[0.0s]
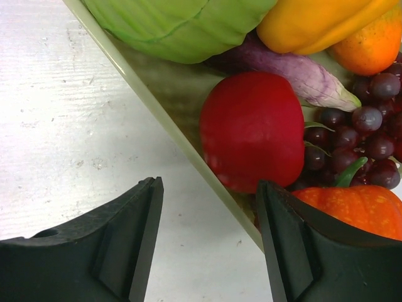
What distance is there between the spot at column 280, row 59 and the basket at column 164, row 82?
8.5 centimeters.
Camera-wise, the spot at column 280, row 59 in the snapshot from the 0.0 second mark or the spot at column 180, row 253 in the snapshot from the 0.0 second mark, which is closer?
The spot at column 280, row 59 in the snapshot from the 0.0 second mark.
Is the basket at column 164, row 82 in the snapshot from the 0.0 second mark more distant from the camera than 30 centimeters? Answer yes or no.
No.
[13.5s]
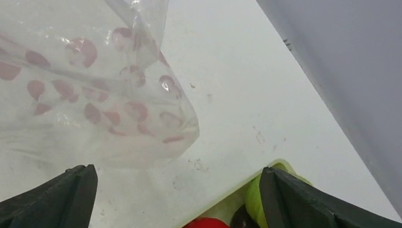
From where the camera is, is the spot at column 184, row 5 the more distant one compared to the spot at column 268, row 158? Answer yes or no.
Yes.
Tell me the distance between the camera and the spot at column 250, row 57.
66.9 centimeters.
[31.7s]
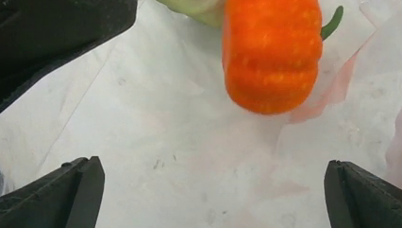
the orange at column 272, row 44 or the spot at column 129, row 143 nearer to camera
The orange at column 272, row 44.
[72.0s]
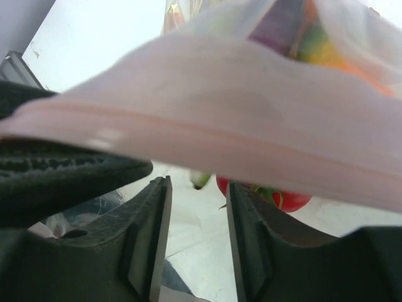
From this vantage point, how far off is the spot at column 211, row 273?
31.1 centimeters.
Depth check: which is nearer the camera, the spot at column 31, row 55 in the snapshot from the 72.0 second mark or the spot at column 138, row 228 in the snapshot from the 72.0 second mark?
The spot at column 138, row 228 in the snapshot from the 72.0 second mark.
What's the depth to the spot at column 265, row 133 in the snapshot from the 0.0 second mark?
15.3 centimeters.
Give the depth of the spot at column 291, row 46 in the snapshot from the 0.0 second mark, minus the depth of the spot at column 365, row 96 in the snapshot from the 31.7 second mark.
-14.0 centimeters.
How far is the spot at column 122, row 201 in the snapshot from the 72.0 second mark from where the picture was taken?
36.9 centimeters.
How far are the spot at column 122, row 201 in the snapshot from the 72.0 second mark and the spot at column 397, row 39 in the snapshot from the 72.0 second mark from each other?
35.6 centimeters.
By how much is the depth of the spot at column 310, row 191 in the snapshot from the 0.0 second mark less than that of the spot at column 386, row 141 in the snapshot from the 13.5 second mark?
49.4 centimeters.
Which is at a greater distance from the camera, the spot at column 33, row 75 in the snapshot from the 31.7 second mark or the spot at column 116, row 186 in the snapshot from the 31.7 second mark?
The spot at column 116, row 186 in the snapshot from the 31.7 second mark.
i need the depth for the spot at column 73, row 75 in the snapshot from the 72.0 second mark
41.8 centimeters.
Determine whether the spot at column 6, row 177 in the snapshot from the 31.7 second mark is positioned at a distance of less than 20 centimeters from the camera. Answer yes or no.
No.
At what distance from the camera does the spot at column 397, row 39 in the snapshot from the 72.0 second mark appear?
24.6 centimeters.
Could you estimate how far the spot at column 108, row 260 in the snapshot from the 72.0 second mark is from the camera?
5.3 centimeters.
